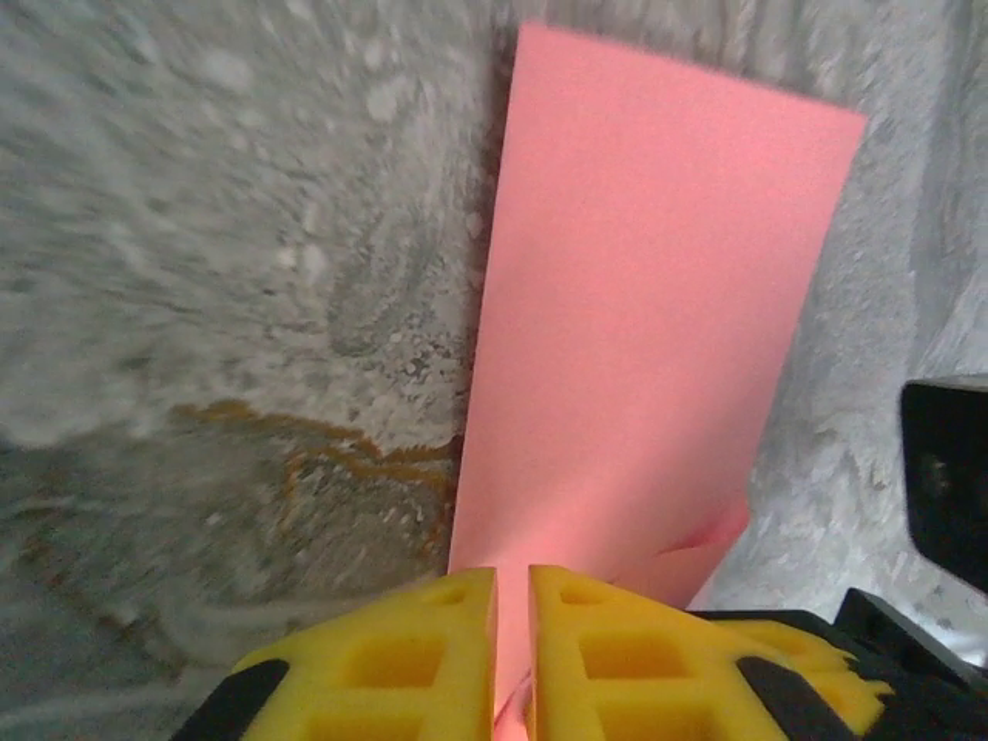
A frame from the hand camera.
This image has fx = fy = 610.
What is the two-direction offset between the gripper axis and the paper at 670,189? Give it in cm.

right 2.5 / up 5.7

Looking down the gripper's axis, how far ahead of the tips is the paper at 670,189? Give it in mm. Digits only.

28

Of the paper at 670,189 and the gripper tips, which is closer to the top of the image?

the paper at 670,189

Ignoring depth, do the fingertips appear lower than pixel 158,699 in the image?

no

